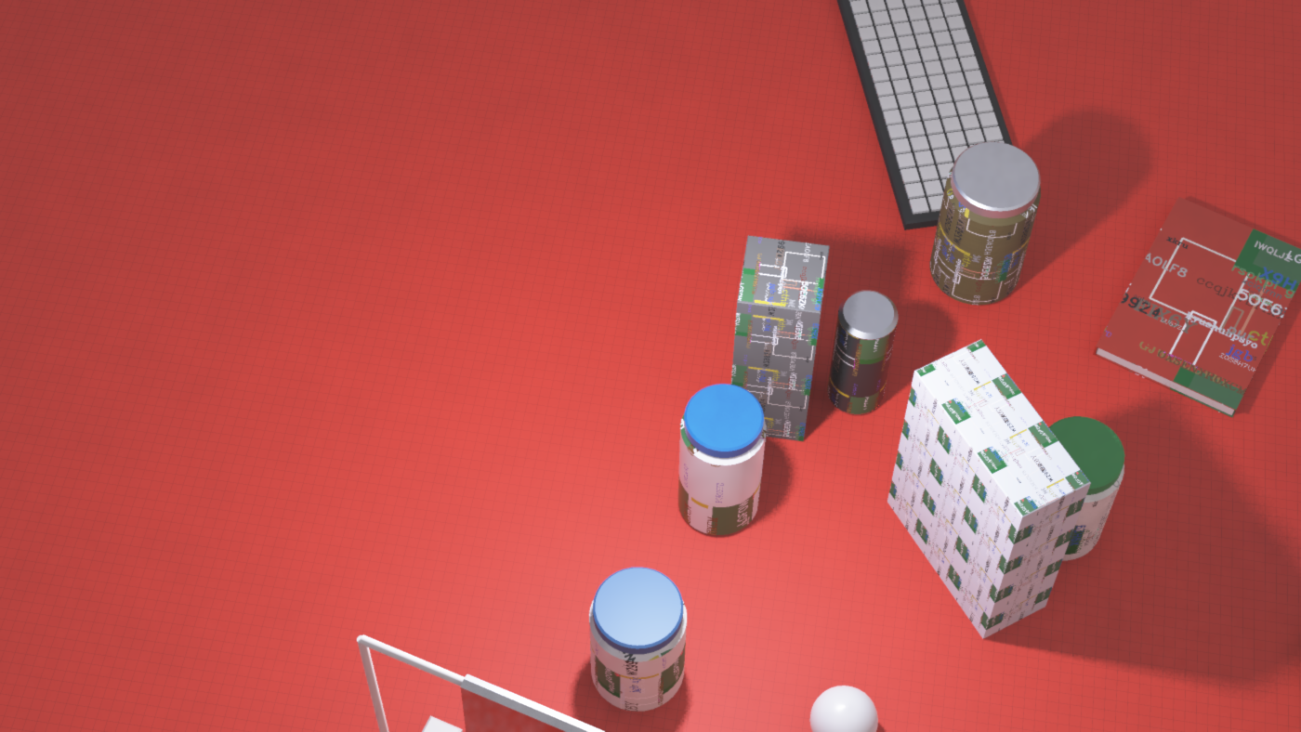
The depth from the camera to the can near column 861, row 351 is 1.87 m.
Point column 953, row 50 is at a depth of 2.19 m.
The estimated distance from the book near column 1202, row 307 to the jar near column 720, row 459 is 0.54 m.
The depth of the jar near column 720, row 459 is 1.78 m.
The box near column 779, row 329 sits 1.80 m from the camera.
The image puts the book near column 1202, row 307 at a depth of 2.01 m.
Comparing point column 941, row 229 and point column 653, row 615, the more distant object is point column 941, row 229.
